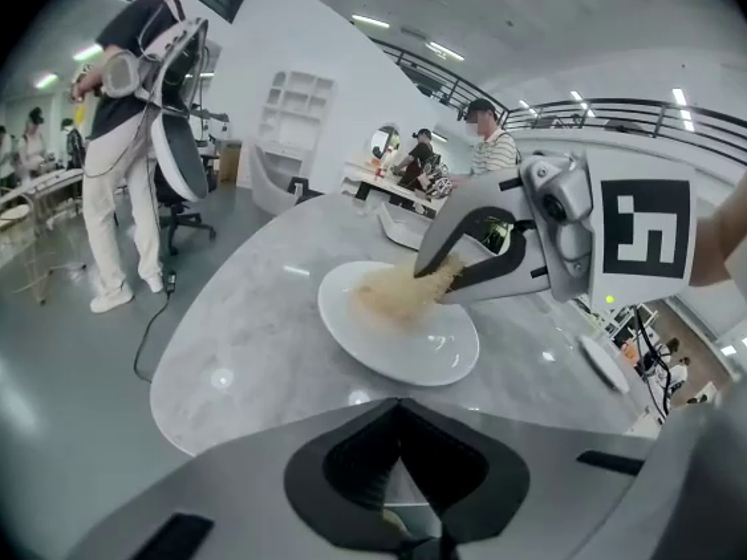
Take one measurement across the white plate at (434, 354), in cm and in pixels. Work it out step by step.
Real size ≈ 14.5 cm
Edge pixels: (322, 283), (470, 369)
Size in the image = sqrt((470 - 322)^2 + (369 - 283)^2) = 171 px
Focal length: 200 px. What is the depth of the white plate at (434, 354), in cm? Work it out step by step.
Depth = focal length * real size / size in the image = 200 * 14.5 / 171 = 17.0 cm
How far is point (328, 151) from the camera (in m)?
2.62
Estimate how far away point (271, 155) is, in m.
2.32
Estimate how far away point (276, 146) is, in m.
2.16
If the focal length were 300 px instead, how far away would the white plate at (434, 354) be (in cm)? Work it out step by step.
Depth = focal length * real size / size in the image = 300 * 14.5 / 171 = 25.4 cm
